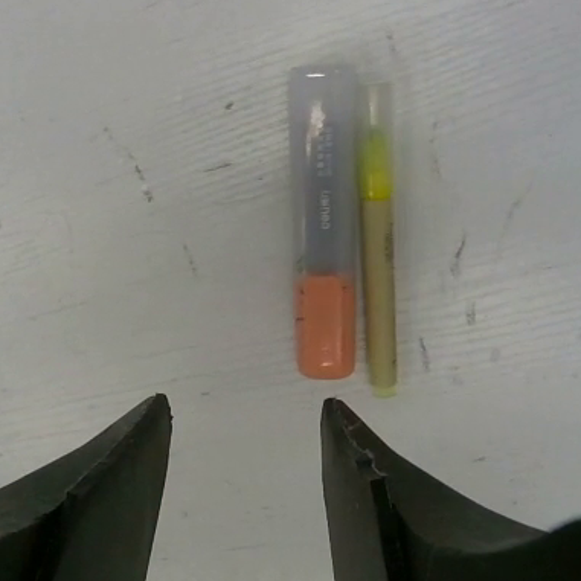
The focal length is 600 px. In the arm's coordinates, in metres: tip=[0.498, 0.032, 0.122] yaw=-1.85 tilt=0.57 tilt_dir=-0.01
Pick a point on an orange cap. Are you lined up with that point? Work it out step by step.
Orange cap: pixel (324, 299)
Going straight down, the gripper lands at: (294, 310)
Gap right in the image: about 0.013 m
Gap up in the image: about 0.007 m
Image right, in the arm's axes = (cos(yaw), sin(yaw)) = (cos(-1.85), sin(-1.85)) = (-0.276, -0.961)
Image up, in the arm's axes = (-sin(yaw), cos(yaw)) = (0.961, -0.276)
Move = gap right * image right + gap up * image up = 0.013 * (-0.276, -0.961) + 0.007 * (0.961, -0.276) = (0.003, -0.014) m
Target = tip + move = (0.498, 0.032) + (0.003, -0.014) = (0.501, 0.018) m
Distance to move = sqrt(0.003^2 + (-0.014)^2) = 0.014 m
Lined up (within 0.02 m)? 0.014 < 0.02, so yes
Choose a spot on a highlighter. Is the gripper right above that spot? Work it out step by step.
Highlighter: pixel (320, 90)
Going straight down, the gripper lands at: (294, 310)
Gap right in the image: about 0.008 m
Gap up in the image: about 0.081 m
Image right, in the arm's axes = (cos(yaw), sin(yaw)) = (cos(-1.85), sin(-1.85)) = (-0.276, -0.961)
Image up, in the arm's axes = (-sin(yaw), cos(yaw)) = (0.961, -0.276)
Move = gap right * image right + gap up * image up = 0.008 * (-0.276, -0.961) + 0.081 * (0.961, -0.276) = (0.076, -0.030) m
Target = tip + move = (0.498, 0.032) + (0.076, -0.030) = (0.574, 0.002) m
Distance to move = sqrt(0.076^2 + (-0.030)^2) = 0.082 m
Lined up (within 0.02 m)? 0.082 >= 0.02, so no
